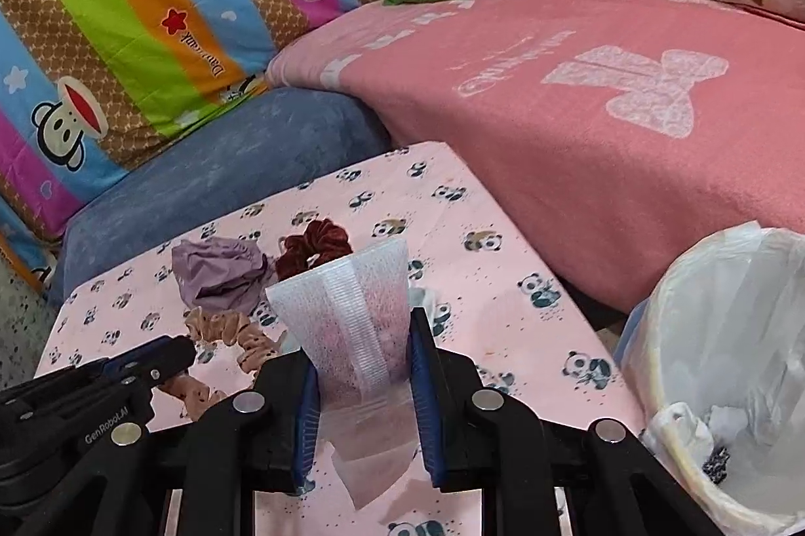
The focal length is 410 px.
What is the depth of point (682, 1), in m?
0.578
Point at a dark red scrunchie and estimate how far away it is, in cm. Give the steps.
Position in the image: (324, 238)
Endpoints: (277, 259), (345, 231)
Size in the image = √((345 − 277)² + (259 − 231)²) = 74 px
Physical size ≈ 6.0 cm
Depth = focal length × physical size / size in the image = 410 × 6.0 / 74 = 33.2 cm
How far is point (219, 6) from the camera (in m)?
0.855
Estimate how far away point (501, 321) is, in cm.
28.8
